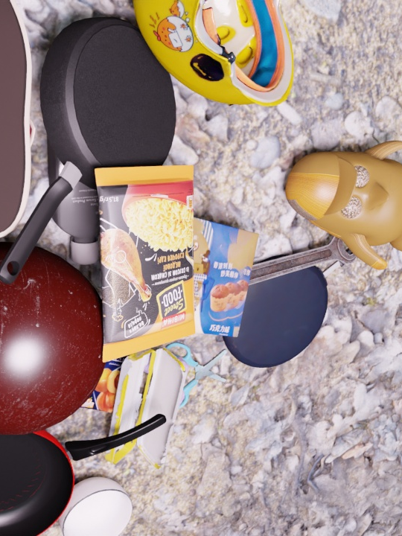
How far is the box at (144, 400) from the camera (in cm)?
100.3
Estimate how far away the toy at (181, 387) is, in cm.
104.2
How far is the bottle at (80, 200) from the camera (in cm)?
88.3
